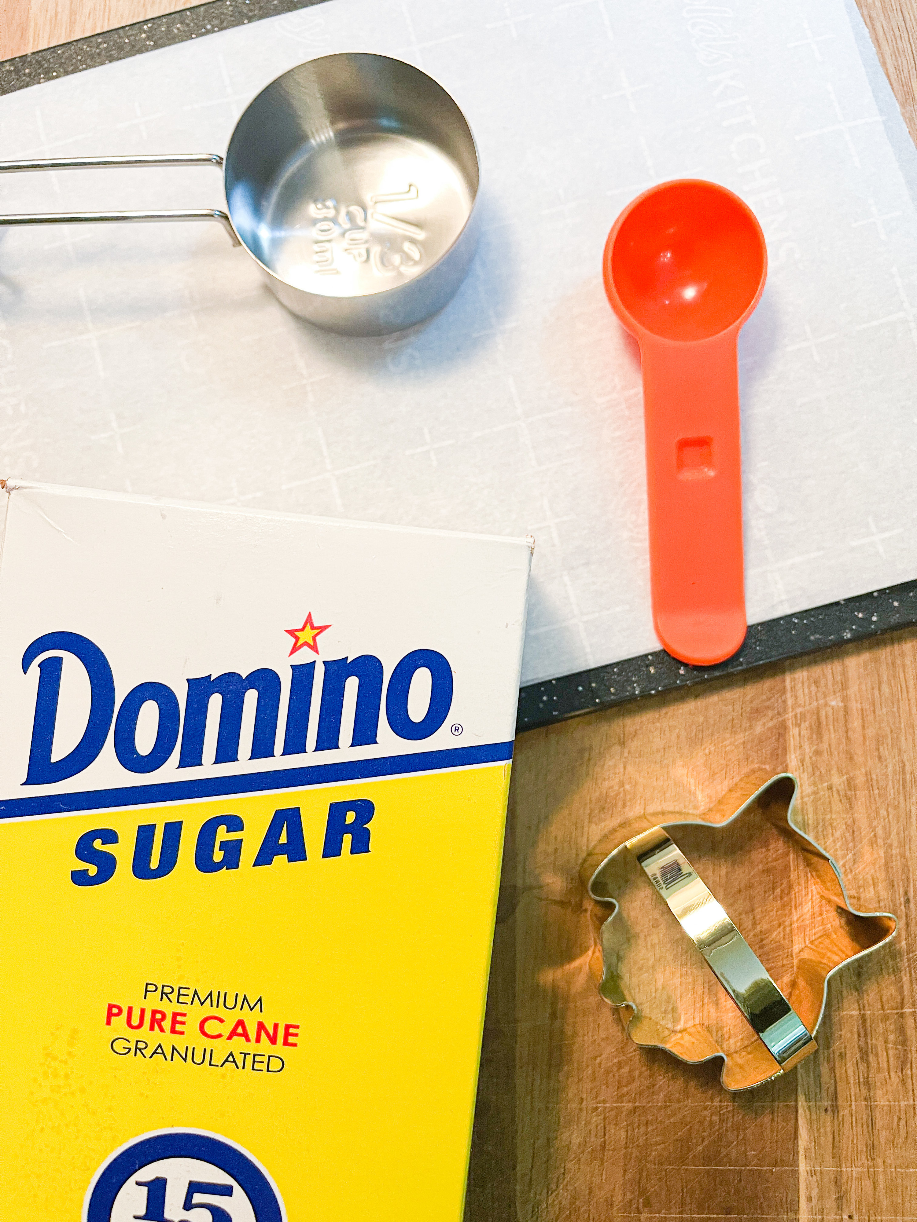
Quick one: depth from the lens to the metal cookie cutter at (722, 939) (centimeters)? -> ~31.2 centimetres.
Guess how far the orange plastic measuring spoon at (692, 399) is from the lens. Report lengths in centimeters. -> ~32.4 centimetres.
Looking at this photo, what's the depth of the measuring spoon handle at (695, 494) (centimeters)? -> ~32.3 centimetres.
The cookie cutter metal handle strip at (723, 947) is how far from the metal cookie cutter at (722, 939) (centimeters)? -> ~0.2 centimetres.
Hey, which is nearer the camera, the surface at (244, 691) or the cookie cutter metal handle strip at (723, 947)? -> The surface at (244, 691).
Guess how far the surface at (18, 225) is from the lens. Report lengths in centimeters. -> ~33.9 centimetres.
